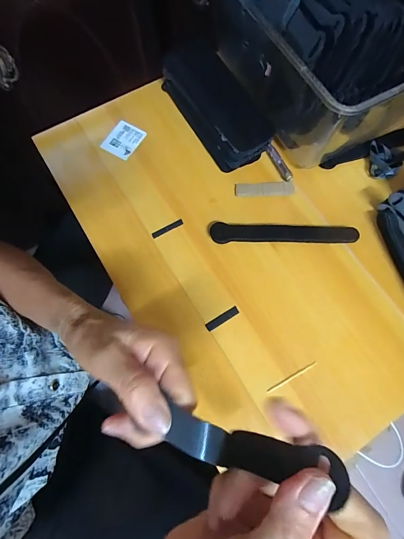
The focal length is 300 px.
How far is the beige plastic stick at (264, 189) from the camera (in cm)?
43.5
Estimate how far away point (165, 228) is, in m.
0.421
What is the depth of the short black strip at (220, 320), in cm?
38.5
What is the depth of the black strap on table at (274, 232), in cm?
41.7
